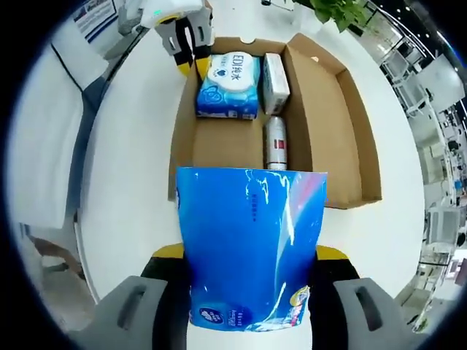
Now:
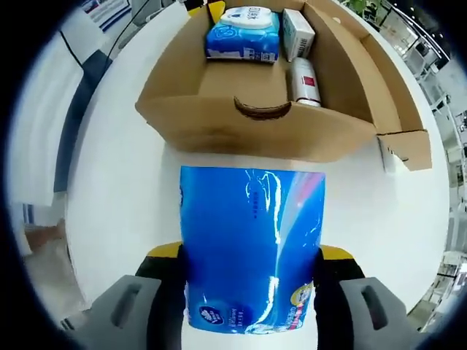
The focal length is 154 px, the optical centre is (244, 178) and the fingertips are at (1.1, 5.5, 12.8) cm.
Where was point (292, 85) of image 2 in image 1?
[267, 145]
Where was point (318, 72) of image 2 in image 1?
[288, 131]
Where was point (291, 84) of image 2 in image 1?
[266, 142]
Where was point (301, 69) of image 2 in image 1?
[275, 131]
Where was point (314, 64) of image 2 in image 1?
[286, 123]
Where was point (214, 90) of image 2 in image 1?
[205, 150]
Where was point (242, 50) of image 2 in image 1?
[227, 112]
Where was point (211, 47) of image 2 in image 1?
[201, 109]
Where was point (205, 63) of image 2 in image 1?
[196, 120]
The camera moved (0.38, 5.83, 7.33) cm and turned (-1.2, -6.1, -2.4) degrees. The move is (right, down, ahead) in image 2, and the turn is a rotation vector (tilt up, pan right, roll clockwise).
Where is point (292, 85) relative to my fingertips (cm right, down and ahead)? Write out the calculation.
In image 1: (267, 145)
Lens distortion: too large to triangulate
Depth by eye ≈ 15.4 cm
Right of the camera ≈ 5.7 cm
Down from the camera ≈ -11.0 cm
From the fingertips = (right, down, depth) − fingertips = (5.7, -11.0, 15.4) − (1.1, 5.5, 12.8) = (4.6, -16.5, 2.6) cm
Between the fingers? no
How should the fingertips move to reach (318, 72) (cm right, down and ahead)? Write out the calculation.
In image 1: (288, 131)
Lens distortion: too large to triangulate
Depth by eye ≈ 13.6 cm
Right of the camera ≈ 8.8 cm
Down from the camera ≈ -12.6 cm
From the fingertips = (right, down, depth) − fingertips = (8.8, -12.6, 13.6) − (1.1, 5.5, 12.8) = (7.7, -18.1, 0.8) cm
Between the fingers? no
